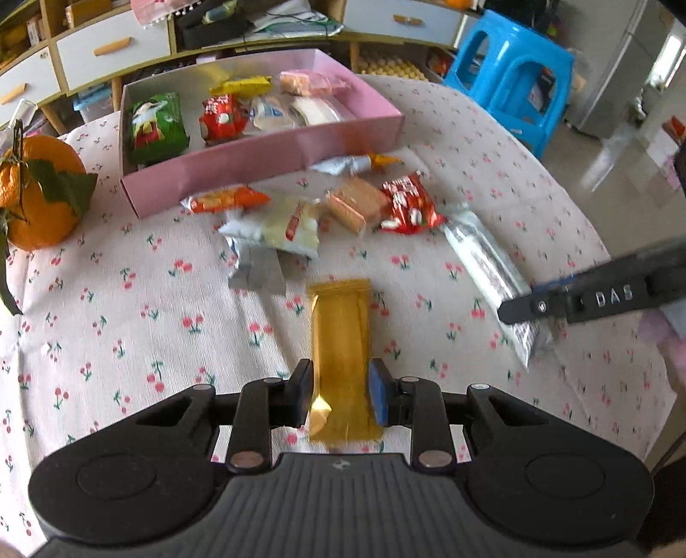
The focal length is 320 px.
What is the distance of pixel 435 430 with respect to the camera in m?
0.072

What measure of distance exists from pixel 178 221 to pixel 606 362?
0.394m

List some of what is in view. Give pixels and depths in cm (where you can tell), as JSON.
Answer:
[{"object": "blue stool", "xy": [515, 86]}, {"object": "orange packet", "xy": [227, 200], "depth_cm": 18.6}, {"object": "wafer pack", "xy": [356, 206], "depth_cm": 22.8}, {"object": "gold snack bar", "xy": [341, 326], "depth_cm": 17.0}, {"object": "pink box", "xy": [266, 159], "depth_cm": 23.6}, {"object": "white pack", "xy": [279, 223], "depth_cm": 19.6}]

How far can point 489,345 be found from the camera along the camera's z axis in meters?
0.210

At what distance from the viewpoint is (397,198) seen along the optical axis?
228 mm

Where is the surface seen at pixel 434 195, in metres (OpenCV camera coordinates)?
(0.088, -0.090, 0.278)

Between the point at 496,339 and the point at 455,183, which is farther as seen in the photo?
the point at 455,183

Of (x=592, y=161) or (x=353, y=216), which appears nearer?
(x=353, y=216)

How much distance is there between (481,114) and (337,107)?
0.229m

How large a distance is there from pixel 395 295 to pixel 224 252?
12.3cm

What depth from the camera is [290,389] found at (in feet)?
0.354

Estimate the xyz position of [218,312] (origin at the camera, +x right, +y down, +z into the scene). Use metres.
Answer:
(-0.077, 0.013, 0.191)

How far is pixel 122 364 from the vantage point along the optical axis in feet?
0.537

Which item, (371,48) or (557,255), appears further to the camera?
(371,48)

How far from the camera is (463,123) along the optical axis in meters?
0.367

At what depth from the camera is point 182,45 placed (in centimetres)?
65.9

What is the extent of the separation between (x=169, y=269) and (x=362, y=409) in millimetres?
157

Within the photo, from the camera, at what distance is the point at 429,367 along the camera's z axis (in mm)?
196
